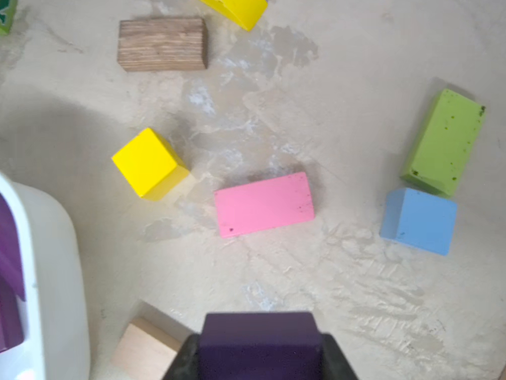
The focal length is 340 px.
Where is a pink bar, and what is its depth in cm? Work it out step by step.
Pixel: (267, 204)
Endpoints: (217, 214), (310, 195)
Size in pixels = sqrt((310 - 217)^2 + (214 - 195)^2) = 95 px
Physical size: about 6.1 cm
Distance = focal length * physical size / size in pixels = 340 * 6.1 / 95 = 21.8 cm
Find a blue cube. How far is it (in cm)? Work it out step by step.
Pixel: (421, 214)
Endpoints: (412, 246), (426, 193)
Size in pixels = sqrt((426 - 412)^2 + (246 - 193)^2) = 55 px
Physical size: about 3.0 cm
Distance = focal length * physical size / size in pixels = 340 * 3.0 / 55 = 18.5 cm
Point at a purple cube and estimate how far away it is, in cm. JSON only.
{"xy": [261, 351], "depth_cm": 8.2}
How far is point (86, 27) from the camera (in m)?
0.258
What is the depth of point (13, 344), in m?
0.213
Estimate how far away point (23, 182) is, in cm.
24.0
